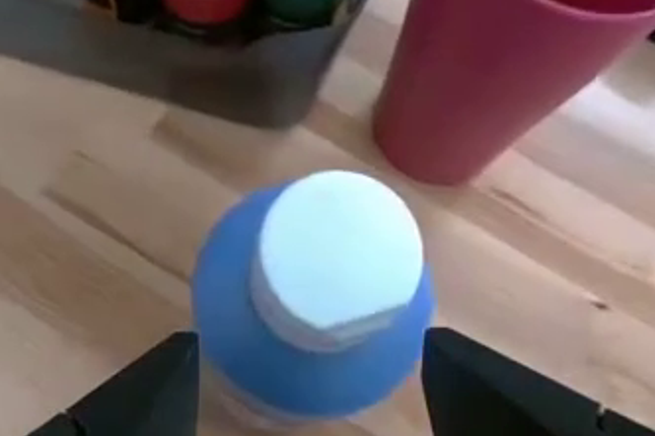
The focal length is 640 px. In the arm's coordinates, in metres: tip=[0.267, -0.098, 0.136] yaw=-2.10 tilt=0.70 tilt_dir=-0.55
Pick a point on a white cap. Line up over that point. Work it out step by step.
White cap: at (338, 263)
Going straight down, the gripper lands at: (324, 352)
Gap right in the image ≈ 0.001 m
Gap up in the image ≈ 0.012 m
Image right, in the arm's axes = (cos(yaw), sin(yaw)) = (cos(-2.10), sin(-2.10)) = (-0.505, -0.863)
Image up, in the arm's axes = (-sin(yaw), cos(yaw)) = (0.863, -0.505)
Move = gap right × image right + gap up × image up = 0.001 × (-0.505, -0.863) + 0.012 × (0.863, -0.505) = (0.010, -0.007) m
New position = tip + move = (0.267, -0.098) + (0.010, -0.007) = (0.277, -0.105) m
Distance to move = √(0.010² + (-0.007)²) = 0.012 m
Lined up already (within 0.02 m)? 0.012 < 0.02, so yes
